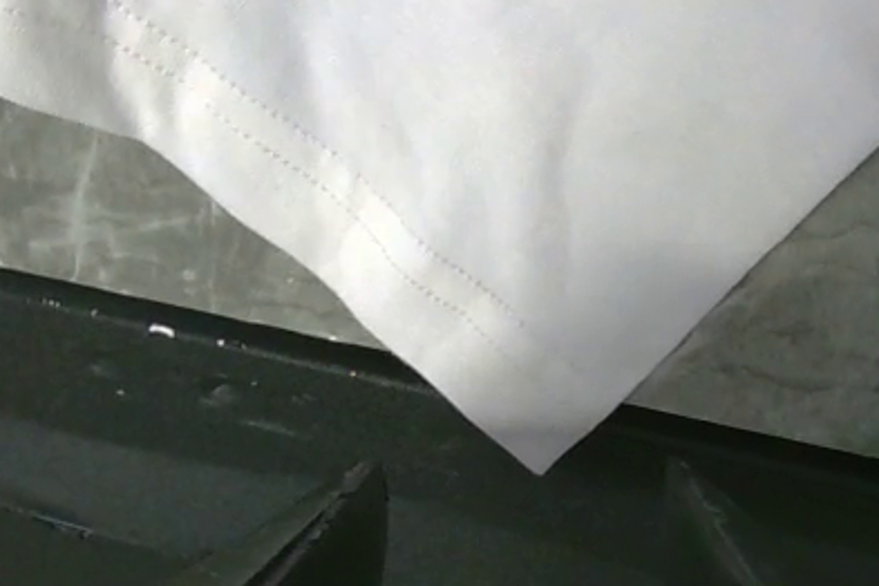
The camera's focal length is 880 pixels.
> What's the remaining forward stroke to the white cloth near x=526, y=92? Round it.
4 cm.
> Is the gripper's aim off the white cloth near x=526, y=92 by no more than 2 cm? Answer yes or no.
No.
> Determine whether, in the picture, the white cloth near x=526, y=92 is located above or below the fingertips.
Above.
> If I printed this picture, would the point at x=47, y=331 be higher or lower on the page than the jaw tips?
Higher.
